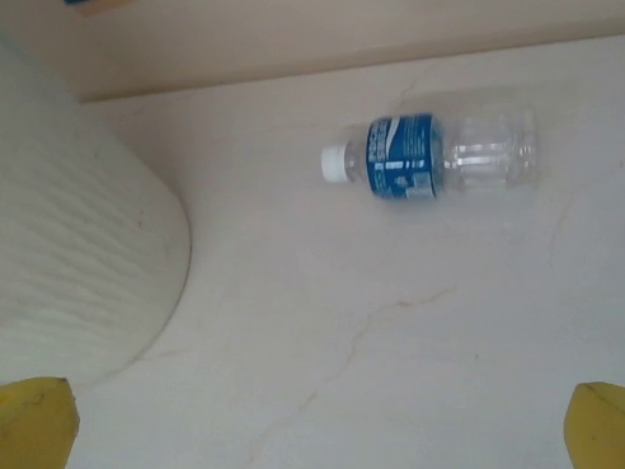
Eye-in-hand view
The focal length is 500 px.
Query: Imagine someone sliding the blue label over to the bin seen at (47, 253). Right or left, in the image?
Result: left
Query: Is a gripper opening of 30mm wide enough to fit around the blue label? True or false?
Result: false
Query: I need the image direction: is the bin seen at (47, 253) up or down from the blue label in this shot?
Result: down
